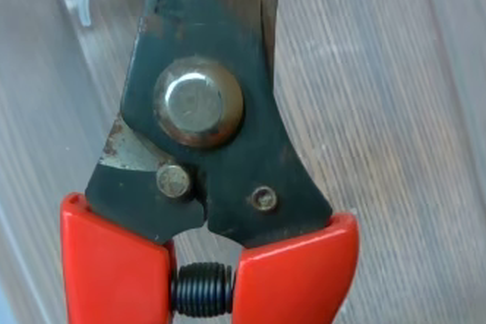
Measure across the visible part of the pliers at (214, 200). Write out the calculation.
True size ≈ 4.2 cm
Edge pixels: (61, 234), (311, 179)
Size in the image = √((311 - 61)² + (234 - 179)²) = 256 px
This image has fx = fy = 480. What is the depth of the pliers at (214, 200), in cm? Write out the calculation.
Depth = focal length · true size / size in the image = 480 · 4.2 / 256 = 7.9 cm
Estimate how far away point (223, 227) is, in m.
0.08
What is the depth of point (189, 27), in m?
0.07
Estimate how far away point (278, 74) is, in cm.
22.1
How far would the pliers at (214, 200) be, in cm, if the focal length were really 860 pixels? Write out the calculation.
Depth = focal length · true size / size in the image = 860 · 4.2 / 256 = 14.1 cm
